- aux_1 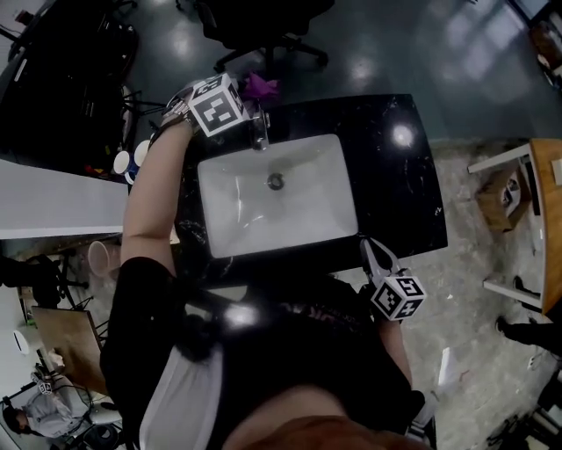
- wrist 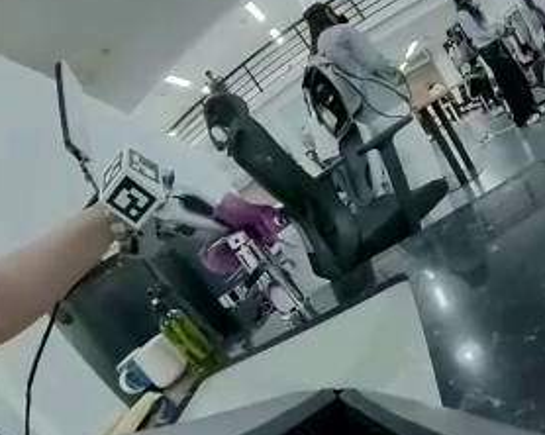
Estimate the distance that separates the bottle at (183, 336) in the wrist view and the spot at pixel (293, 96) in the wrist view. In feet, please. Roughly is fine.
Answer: 19 ft
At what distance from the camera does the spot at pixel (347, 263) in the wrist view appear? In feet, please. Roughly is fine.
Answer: 3 ft
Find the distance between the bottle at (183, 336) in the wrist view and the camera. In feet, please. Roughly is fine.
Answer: 2 ft
